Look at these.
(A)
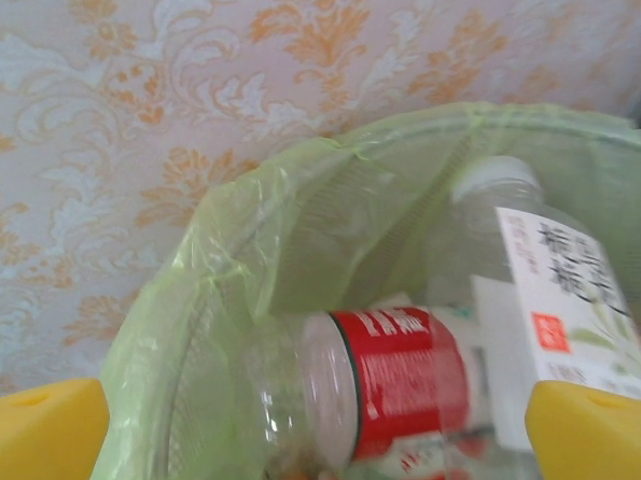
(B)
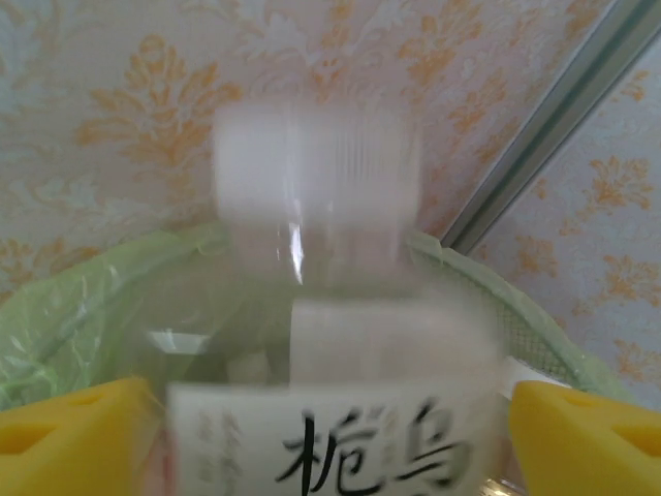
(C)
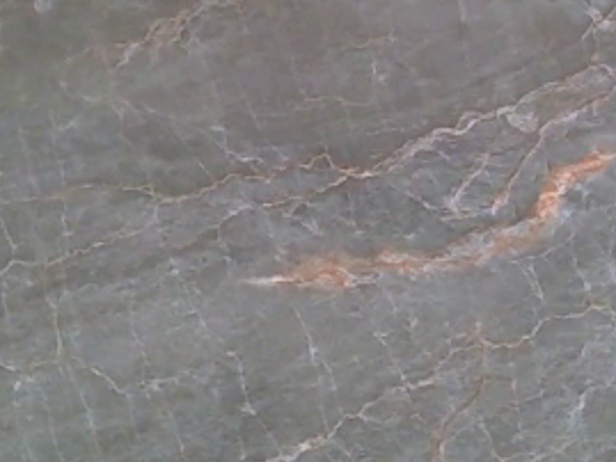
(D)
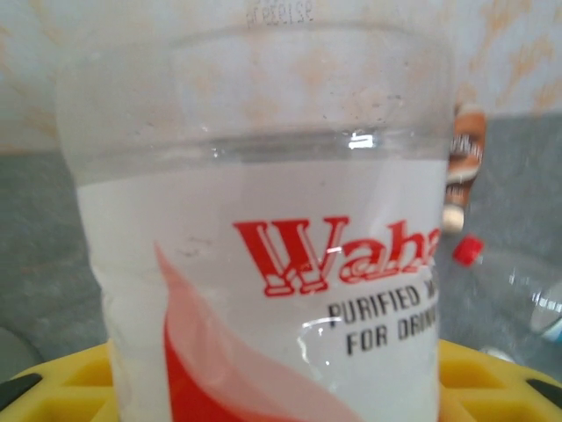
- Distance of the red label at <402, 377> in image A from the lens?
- The depth is 172 mm.
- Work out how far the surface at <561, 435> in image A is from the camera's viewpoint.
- That's 83 mm.
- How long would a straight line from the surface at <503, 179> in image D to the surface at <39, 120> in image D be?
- About 623 mm apart.
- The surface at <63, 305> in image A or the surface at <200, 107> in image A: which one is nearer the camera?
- The surface at <200, 107> in image A is in front.
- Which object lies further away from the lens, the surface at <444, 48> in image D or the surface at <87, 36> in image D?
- The surface at <444, 48> in image D is further away.
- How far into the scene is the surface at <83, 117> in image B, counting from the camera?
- 128 mm.
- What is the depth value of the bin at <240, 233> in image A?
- It's 162 mm away.
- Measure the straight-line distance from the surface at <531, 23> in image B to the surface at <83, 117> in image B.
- It comes to 246 mm.
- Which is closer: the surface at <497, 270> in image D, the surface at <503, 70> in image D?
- The surface at <497, 270> in image D is nearer.
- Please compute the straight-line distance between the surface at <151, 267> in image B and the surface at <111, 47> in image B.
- About 85 mm.
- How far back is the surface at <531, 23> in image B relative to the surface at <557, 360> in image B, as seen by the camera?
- Something like 51 mm.
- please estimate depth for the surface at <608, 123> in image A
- The surface at <608, 123> in image A sits about 188 mm away.
